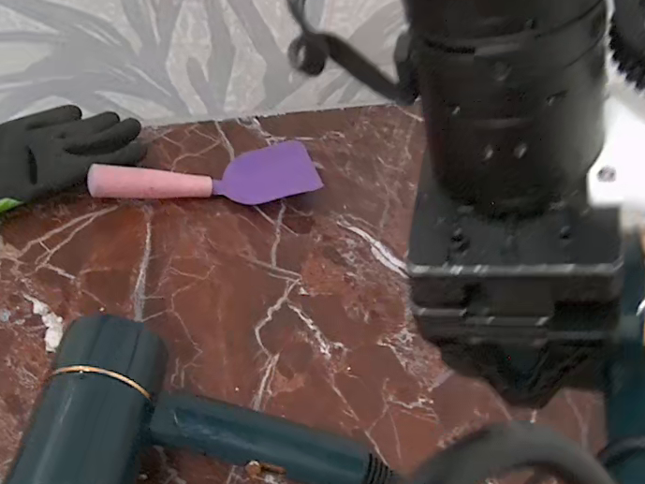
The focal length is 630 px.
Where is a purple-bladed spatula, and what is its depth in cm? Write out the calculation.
Position in the image: (270, 175)
Endpoints: (91, 195), (315, 167)
Size in the image = √((315 - 91)² + (195 - 167)²) = 226 px
Actual size ≈ 19.7 cm
Depth = focal length × actual size / size in the image = 630 × 19.7 / 226 = 54.9 cm
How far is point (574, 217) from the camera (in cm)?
19.6
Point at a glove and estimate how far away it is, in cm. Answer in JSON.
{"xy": [32, 155], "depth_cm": 53.1}
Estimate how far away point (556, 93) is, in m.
0.174
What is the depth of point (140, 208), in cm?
54.3
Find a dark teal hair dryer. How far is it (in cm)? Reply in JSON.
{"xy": [107, 413], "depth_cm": 34.6}
